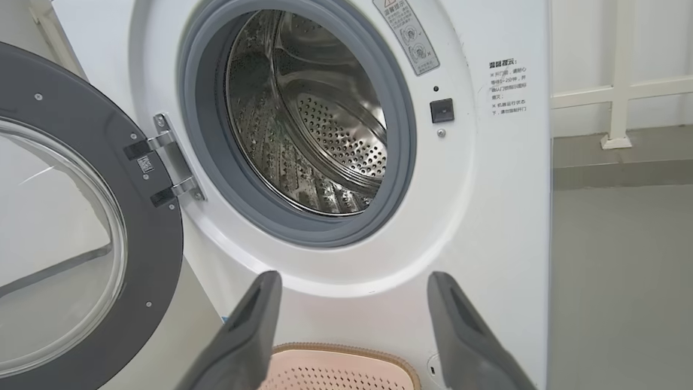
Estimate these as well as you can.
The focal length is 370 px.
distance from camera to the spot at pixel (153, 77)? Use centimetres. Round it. 49
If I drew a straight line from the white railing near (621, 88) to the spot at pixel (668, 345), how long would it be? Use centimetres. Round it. 63
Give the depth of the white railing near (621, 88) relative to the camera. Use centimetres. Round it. 89
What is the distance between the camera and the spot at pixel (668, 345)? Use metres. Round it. 0.53
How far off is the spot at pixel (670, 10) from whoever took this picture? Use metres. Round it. 0.82
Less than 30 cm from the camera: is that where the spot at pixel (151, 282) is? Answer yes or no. No
